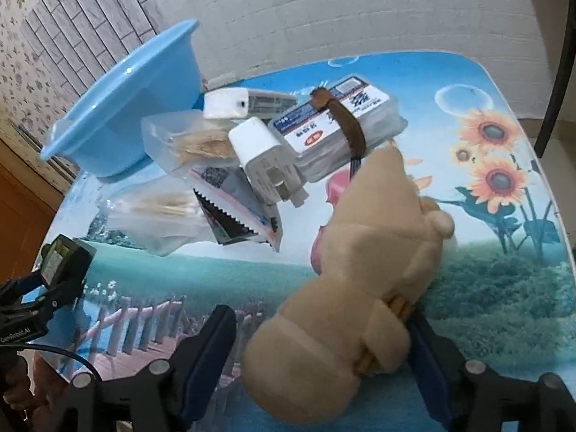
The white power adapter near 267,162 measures 2.9 cm across.
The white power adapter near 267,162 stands 3.8 cm high.
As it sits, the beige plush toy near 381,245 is 4.5 cm tall.
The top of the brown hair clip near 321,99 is 3.3 cm above the tabletop.
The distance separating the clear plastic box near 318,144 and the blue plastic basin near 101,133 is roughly 21.3 cm.
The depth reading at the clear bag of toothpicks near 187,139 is 20.0 cm.
